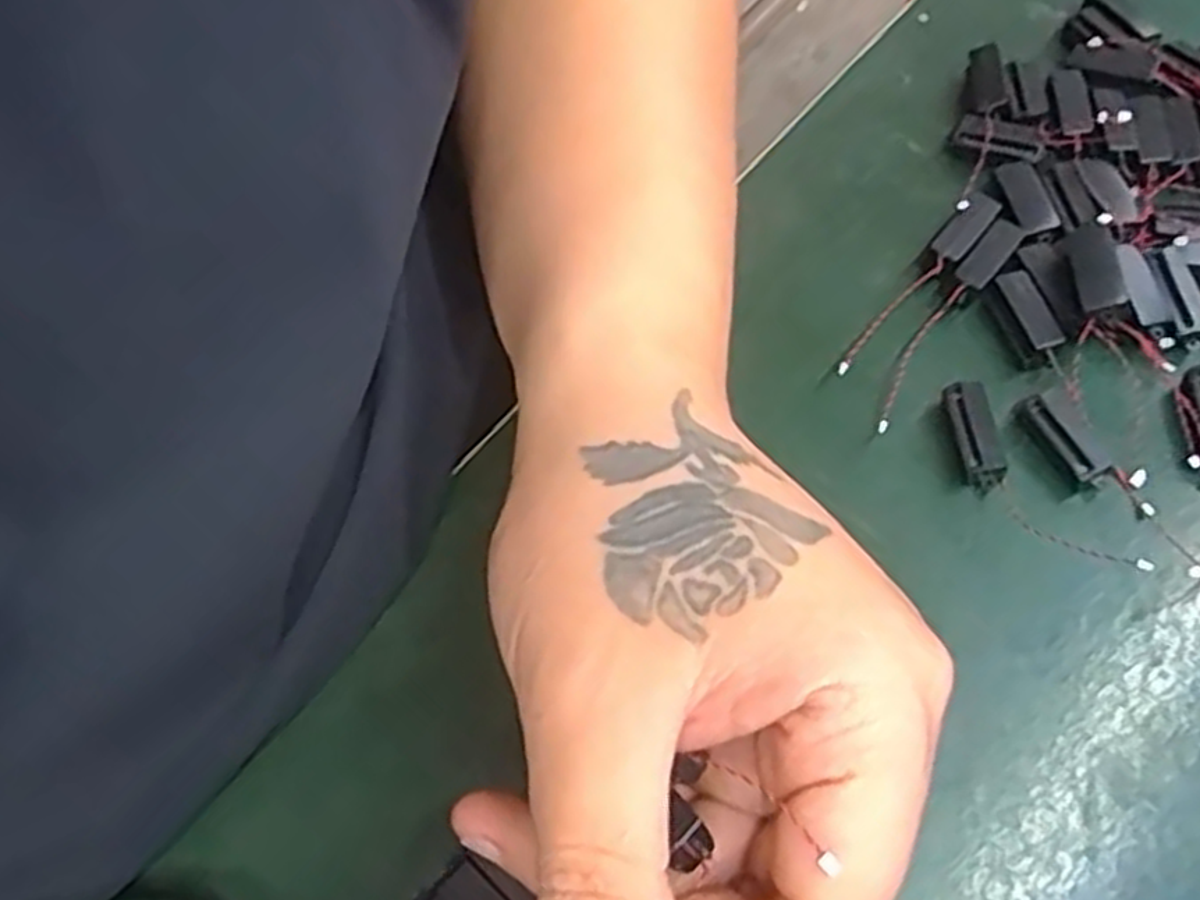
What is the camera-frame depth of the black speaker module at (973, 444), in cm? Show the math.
Edge pixels: (957, 382), (992, 487)
Real span parallel to the image plane: about 3.1 cm
Span in the image = sqrt((992 - 957)^2 + (487 - 382)^2) = 111 px
Focal length: about 1000 px
Distance = focal length * real span / span in the image = 1000 * 3.1 / 111 = 27.9 cm
